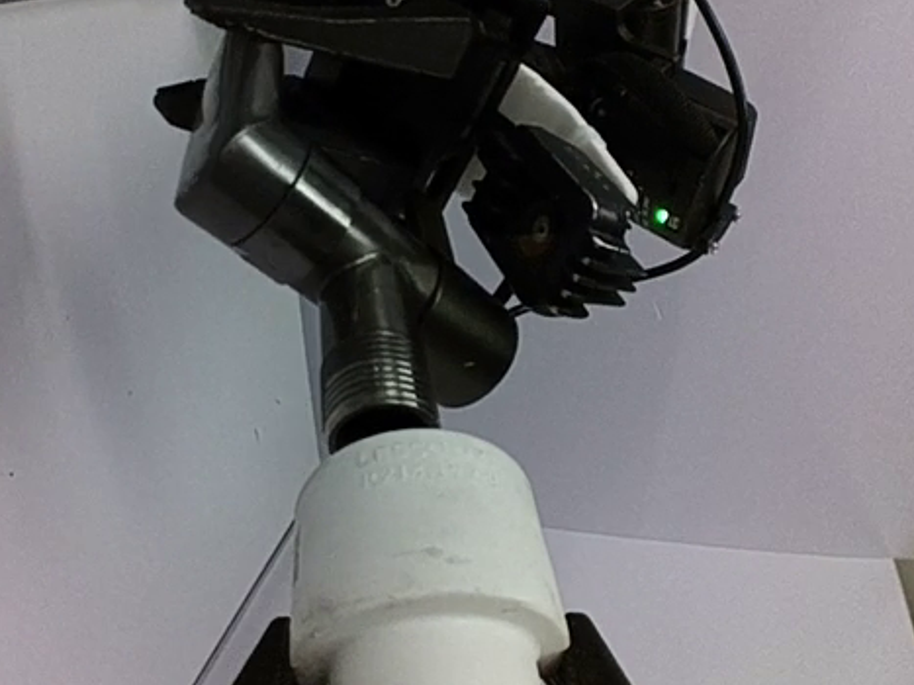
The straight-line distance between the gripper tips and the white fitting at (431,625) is 1 inch.
